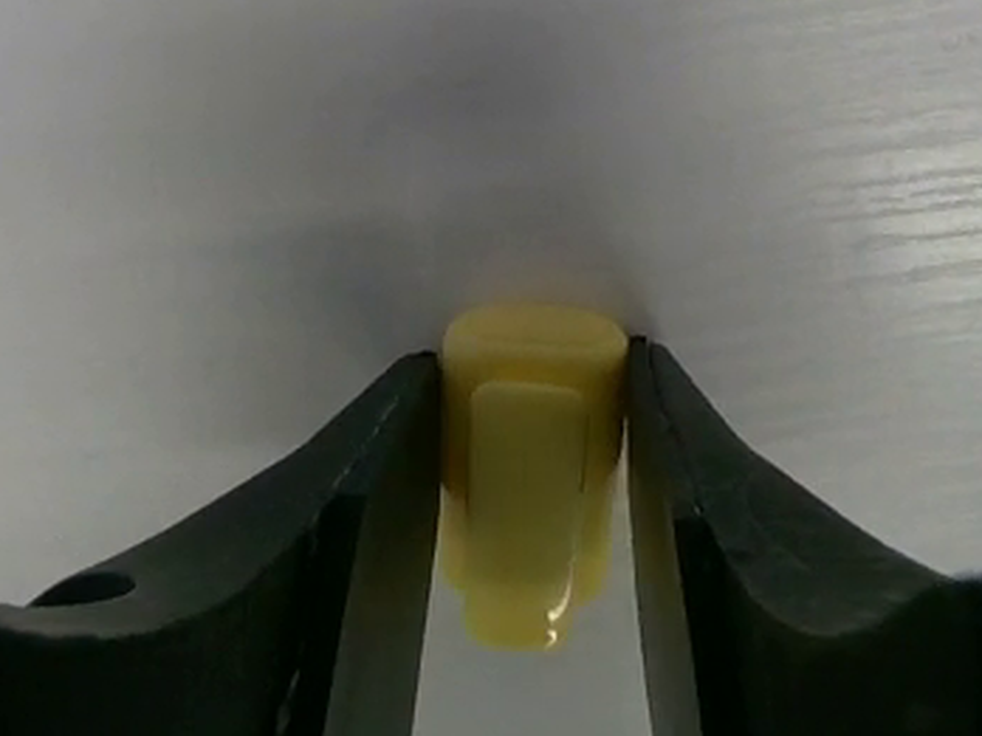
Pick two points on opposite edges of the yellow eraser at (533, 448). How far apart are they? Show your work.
Physical span ≈ 4.6 cm
Opposite edges: (531, 647), (536, 306)
Apparent span = √((536 - 531)² + (647 - 306)²) = 341 px
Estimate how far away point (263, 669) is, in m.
0.060
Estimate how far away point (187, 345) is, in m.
0.150
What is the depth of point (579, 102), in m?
0.136
